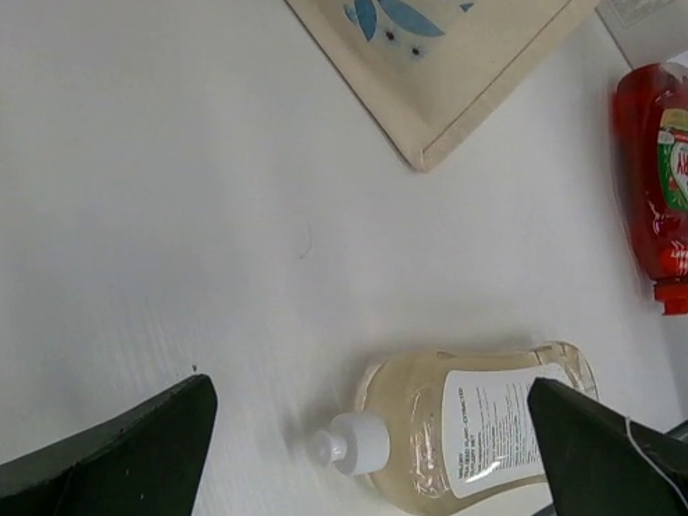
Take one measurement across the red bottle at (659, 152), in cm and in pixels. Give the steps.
Actual size ≈ 19.6 cm
Edge pixels: (658, 64), (661, 302)
Size in the image = √((661 - 658)² + (302 - 64)²) = 238 px
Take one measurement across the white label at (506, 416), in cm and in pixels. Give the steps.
Actual size ≈ 6.0 cm
Edge pixels: (503, 372), (511, 480)
Size in the image = √((511 - 503)² + (480 - 372)²) = 108 px
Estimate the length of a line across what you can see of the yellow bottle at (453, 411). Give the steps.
Actual size ≈ 8.1 cm
Edge pixels: (449, 354), (460, 509)
Size in the image = √((460 - 449)² + (509 - 354)²) = 155 px
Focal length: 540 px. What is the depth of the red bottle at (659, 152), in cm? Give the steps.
Depth = focal length · actual size / size in the image = 540 · 19.6 / 238 = 44.5 cm
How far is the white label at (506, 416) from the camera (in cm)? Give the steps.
Depth = focal length · actual size / size in the image = 540 · 6.0 / 108 = 30.0 cm
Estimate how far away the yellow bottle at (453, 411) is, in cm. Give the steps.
Depth = focal length · actual size / size in the image = 540 · 8.1 / 155 = 28.2 cm
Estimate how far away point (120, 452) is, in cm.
9.7
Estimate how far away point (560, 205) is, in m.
0.420
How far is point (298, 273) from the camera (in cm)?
29.1
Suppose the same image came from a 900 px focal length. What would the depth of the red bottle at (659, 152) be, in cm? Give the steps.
Depth = focal length · actual size / size in the image = 900 · 19.6 / 238 = 74.1 cm
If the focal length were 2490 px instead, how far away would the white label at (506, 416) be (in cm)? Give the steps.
Depth = focal length · actual size / size in the image = 2490 · 6.0 / 108 = 138.3 cm
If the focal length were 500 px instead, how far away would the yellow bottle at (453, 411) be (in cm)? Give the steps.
Depth = focal length · actual size / size in the image = 500 · 8.1 / 155 = 26.1 cm
